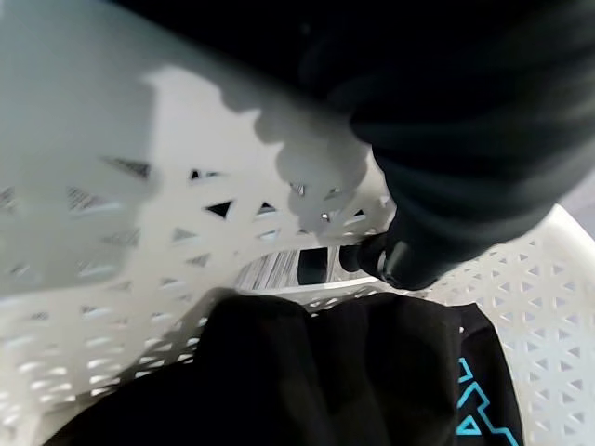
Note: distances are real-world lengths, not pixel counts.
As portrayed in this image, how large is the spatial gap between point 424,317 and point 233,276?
0.382 ft

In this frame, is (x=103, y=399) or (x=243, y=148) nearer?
(x=243, y=148)

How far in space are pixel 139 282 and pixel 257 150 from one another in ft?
0.161

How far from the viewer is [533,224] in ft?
0.221

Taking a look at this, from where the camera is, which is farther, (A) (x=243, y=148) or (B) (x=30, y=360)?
(B) (x=30, y=360)

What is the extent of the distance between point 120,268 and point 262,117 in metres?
0.052

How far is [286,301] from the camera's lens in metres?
0.137

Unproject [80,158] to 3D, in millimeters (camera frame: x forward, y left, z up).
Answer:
(51, 39, 14)

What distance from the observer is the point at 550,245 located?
16.7cm

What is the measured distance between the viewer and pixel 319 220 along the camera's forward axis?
9.5cm

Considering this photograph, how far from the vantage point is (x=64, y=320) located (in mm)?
78

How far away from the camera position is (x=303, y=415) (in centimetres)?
11.5

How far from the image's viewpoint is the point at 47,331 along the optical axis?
0.257 feet

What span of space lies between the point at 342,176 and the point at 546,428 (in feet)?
0.695

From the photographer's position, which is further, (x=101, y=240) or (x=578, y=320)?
(x=578, y=320)

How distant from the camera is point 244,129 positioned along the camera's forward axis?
60 mm

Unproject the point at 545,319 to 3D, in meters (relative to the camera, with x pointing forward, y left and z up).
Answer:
(0.177, -0.148, -0.048)
